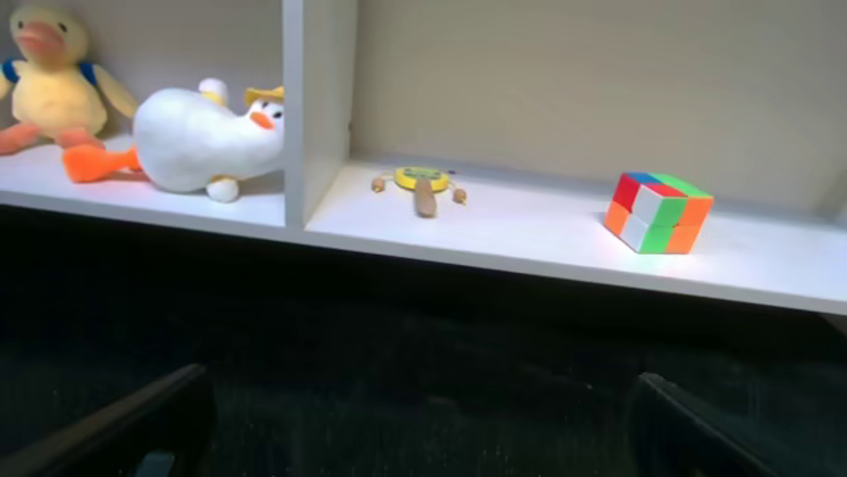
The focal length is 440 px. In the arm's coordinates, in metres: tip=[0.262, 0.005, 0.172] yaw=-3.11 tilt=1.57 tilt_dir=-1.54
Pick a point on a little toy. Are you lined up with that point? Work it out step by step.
Little toy: pixel (422, 186)
Spot straight below the gripper: below the picture
Gap right in the picture ≈ 0.002 m
Gap up in the picture ≈ 0.285 m
Picture right, in the arm's axes = (cos(yaw), sin(yaw)) = (cos(-3.11), sin(-3.11)) = (-1.000, -0.032)
Picture up, in the arm's axes = (-sin(yaw), cos(yaw)) = (0.032, -1.000)
Move = gap right * picture right + gap up * picture up = 0.002 * (-1.000, -0.032) + 0.285 * (0.032, -1.000) = (0.007, -0.285) m
Goal = tip + move = (0.262, 0.005) + (0.007, -0.285) = (0.269, -0.280) m
Distance to move = sqrt(0.007^2 + (-0.285)^2) = 0.285 m
Lined up (within 0.02 m)? 0.285 >= 0.02, so no
